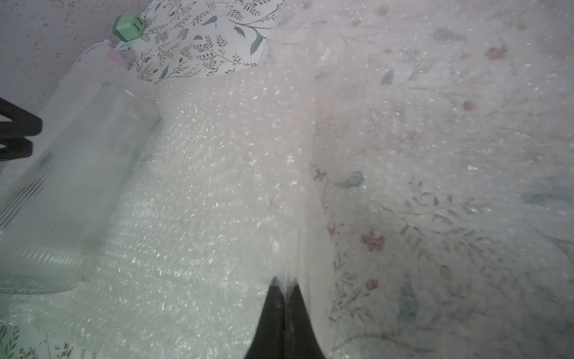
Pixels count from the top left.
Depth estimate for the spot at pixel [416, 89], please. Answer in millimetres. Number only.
196
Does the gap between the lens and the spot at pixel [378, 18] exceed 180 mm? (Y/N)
Y
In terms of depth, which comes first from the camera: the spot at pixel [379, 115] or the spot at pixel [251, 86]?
spot at pixel [379, 115]
